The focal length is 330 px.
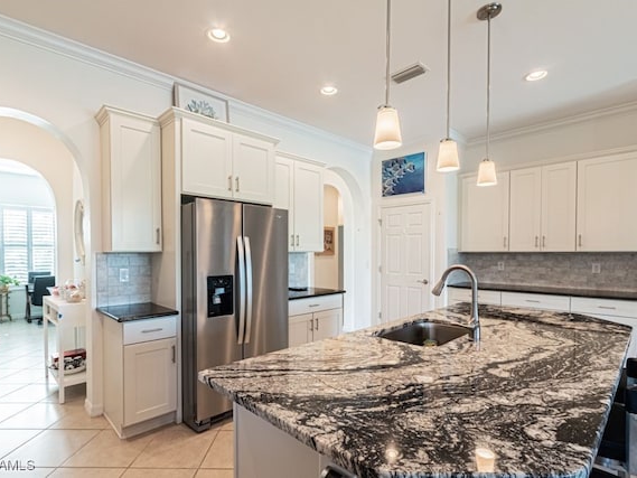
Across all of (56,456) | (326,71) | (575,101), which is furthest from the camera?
(575,101)

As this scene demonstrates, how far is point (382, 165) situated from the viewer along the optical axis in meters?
5.08

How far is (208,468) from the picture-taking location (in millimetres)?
2078

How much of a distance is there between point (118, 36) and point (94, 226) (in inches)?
56.7

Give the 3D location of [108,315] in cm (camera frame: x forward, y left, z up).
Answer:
(245, 158, -57)

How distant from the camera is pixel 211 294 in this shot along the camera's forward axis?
8.38 feet

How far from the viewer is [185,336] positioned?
2.56 metres

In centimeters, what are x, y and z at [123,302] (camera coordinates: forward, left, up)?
(277, 166, -54)

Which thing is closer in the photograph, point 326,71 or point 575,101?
point 326,71

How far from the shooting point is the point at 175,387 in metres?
2.56

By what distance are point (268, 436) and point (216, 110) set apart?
3001mm

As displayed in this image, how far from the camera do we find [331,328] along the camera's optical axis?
12.3 feet

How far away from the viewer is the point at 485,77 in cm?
298

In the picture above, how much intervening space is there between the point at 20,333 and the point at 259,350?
4938 millimetres

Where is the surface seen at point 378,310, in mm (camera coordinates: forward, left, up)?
(5102, -931, -1111)

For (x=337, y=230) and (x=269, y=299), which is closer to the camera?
(x=269, y=299)

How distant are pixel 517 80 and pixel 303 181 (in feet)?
7.57

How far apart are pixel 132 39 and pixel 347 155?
3.04 metres

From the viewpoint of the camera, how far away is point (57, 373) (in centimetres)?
301

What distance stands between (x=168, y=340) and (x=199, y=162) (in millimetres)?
1442

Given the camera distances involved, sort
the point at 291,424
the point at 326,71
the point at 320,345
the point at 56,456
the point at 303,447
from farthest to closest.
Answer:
1. the point at 326,71
2. the point at 56,456
3. the point at 320,345
4. the point at 303,447
5. the point at 291,424

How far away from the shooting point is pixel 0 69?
2.24 m

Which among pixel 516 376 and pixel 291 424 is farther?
pixel 516 376
